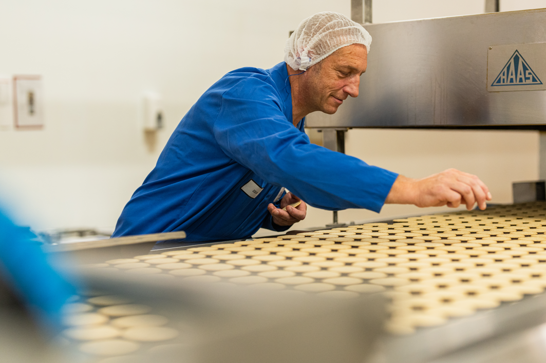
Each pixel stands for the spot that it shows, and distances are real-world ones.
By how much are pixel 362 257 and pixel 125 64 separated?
2.28 metres

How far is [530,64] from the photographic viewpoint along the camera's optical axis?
1.57 m

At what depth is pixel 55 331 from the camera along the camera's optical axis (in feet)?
1.97

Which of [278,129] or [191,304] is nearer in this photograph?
[191,304]

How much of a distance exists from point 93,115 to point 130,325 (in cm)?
241

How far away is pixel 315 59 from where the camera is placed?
1670 mm

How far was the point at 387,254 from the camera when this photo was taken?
3.42ft

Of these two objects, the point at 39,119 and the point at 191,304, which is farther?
the point at 39,119

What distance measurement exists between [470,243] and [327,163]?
33 centimetres

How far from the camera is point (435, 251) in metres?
1.06

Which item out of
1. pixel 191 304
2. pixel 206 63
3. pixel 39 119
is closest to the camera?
pixel 191 304

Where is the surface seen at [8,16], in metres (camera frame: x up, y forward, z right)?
(0.73, 2.57, -1.17)

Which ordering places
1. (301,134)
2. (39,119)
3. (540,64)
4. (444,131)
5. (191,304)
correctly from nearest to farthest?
1. (191,304)
2. (301,134)
3. (540,64)
4. (39,119)
5. (444,131)

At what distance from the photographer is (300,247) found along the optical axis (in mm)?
1127

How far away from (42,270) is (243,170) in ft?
3.11

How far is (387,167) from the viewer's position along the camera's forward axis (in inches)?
173

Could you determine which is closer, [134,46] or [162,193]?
[162,193]

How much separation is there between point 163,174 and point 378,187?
0.74 metres

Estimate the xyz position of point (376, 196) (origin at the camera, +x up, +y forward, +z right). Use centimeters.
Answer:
(-3, 115, 21)

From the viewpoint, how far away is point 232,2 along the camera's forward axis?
339 centimetres

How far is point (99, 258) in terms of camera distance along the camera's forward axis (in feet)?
3.40

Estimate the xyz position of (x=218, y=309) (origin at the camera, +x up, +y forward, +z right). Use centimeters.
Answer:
(-15, 67, -6)

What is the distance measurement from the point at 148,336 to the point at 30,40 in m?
2.42
